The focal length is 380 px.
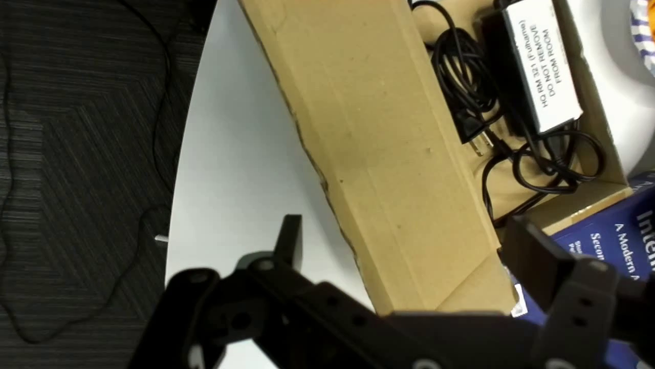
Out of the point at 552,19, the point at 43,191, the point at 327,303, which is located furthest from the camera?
the point at 43,191

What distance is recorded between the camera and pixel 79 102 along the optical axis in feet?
3.281

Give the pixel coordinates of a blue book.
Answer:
[609,255]

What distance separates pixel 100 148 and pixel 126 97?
0.516 ft

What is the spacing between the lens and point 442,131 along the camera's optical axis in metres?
0.278

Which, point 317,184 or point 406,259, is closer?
point 406,259

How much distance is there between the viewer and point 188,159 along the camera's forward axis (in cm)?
31.5

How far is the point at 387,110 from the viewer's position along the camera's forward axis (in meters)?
0.252

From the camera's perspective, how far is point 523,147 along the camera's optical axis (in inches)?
11.95

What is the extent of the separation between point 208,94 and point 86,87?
0.898 meters

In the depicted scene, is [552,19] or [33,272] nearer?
[552,19]

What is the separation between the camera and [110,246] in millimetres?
1055

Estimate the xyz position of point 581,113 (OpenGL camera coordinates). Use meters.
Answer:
(0.205, 0.059, -0.307)

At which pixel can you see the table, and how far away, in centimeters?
[230,168], 32.3 centimeters

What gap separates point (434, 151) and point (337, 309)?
0.204m

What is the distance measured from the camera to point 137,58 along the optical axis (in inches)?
39.61

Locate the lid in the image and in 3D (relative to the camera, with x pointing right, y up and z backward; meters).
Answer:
[368, 128], at (0.024, 0.037, -0.241)

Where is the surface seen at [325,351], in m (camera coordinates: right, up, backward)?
(-0.001, -0.038, -0.086)

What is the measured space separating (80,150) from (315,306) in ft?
3.774

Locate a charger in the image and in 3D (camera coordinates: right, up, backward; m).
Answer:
[498,56], at (0.137, 0.105, -0.306)

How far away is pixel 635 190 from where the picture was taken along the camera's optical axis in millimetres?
315
